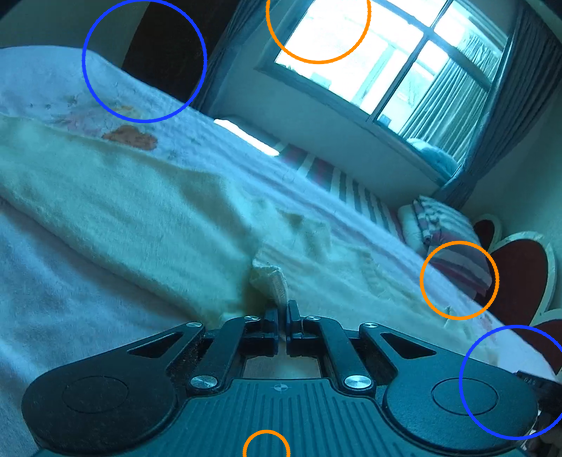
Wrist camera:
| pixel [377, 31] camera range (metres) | 1.3 |
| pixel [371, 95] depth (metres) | 1.6 |
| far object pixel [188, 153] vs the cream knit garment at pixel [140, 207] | pixel [188, 153] |
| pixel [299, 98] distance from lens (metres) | 1.6 |
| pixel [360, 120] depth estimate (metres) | 1.6 |
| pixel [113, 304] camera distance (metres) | 0.1 |
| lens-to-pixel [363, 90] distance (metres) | 1.6 |
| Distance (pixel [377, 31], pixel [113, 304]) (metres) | 2.1 |
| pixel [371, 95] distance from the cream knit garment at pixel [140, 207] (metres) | 1.9 |
